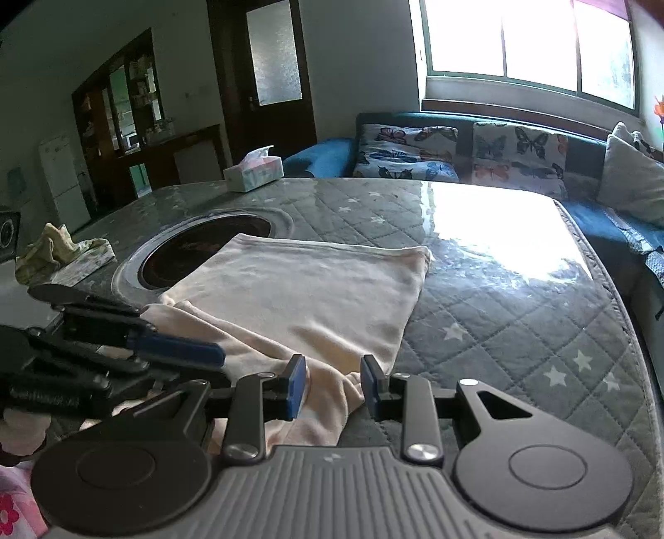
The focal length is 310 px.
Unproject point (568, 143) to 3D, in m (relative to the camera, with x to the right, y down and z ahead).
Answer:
(1.433, -0.871, 1.302)

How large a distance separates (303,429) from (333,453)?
140 mm

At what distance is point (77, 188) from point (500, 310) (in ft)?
15.972

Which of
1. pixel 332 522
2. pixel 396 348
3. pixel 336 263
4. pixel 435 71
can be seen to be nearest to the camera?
pixel 332 522

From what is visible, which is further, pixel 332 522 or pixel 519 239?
pixel 519 239

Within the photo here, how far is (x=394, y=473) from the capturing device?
4.8 centimetres

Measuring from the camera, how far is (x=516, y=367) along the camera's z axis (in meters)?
0.216

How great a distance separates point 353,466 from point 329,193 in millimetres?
590

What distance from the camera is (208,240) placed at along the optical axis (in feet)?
1.628

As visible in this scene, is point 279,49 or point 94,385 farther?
point 279,49

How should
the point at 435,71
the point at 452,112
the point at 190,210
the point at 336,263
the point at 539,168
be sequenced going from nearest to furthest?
the point at 336,263 → the point at 190,210 → the point at 539,168 → the point at 452,112 → the point at 435,71

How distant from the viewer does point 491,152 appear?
1.515m

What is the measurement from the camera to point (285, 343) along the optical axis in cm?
26.6

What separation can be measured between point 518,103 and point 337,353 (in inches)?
105.59

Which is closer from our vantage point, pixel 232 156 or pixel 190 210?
pixel 190 210

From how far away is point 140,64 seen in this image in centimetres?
226.2

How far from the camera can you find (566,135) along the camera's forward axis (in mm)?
1288

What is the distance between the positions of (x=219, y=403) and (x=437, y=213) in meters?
0.463

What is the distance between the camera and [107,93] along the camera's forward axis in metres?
2.818

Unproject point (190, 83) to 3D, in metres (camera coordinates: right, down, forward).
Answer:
(-1.316, -1.893, 2.186)

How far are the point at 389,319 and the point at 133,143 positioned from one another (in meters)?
4.943

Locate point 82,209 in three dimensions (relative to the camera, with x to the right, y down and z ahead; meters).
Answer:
(-3.540, -1.110, 3.209)

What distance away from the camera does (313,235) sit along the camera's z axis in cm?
44.9
